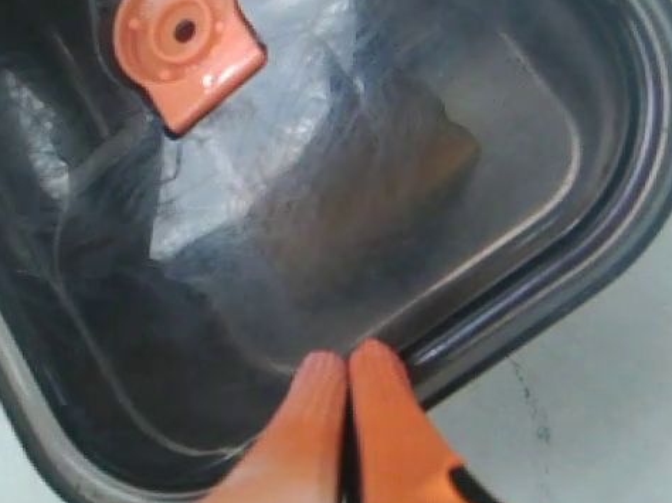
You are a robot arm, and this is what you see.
which is nearer, the spot at (655, 250) or the spot at (355, 391)
Options: the spot at (655, 250) | the spot at (355, 391)
the spot at (355, 391)

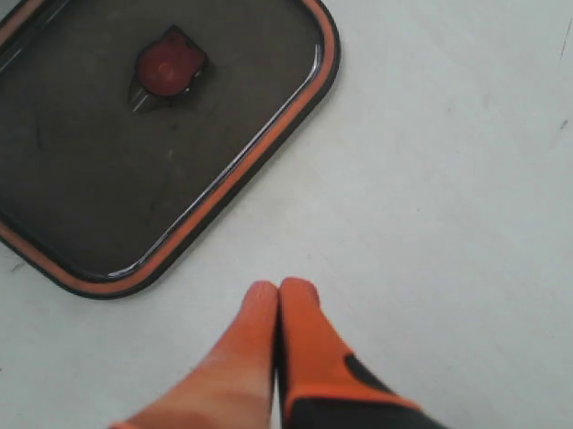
which is nearer, the spot at (376, 402) or the spot at (81, 70)
Options: the spot at (376, 402) | the spot at (81, 70)
the spot at (376, 402)

